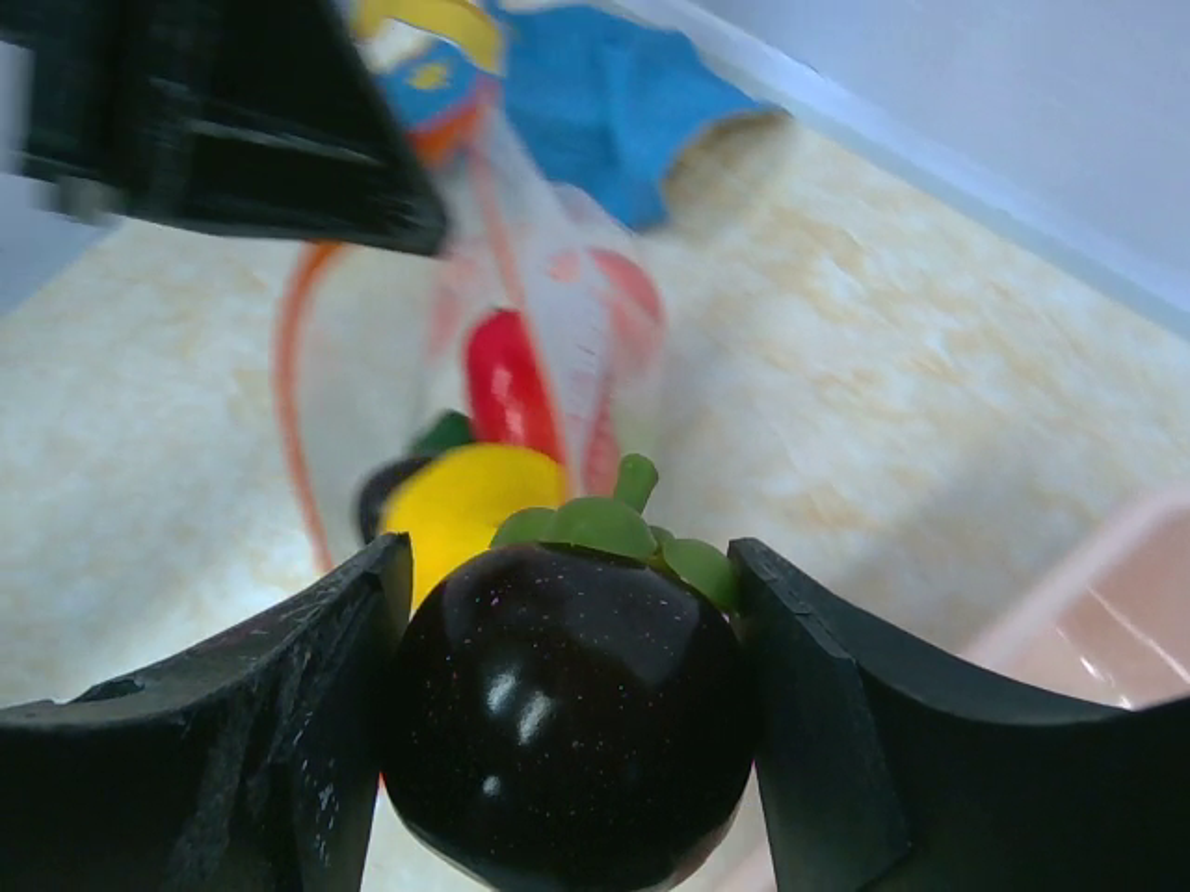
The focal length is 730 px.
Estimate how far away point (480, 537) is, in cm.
23.6
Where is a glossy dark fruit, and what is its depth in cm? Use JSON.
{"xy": [568, 738], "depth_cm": 9.9}
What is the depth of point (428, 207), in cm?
20.0
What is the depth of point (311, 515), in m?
0.462
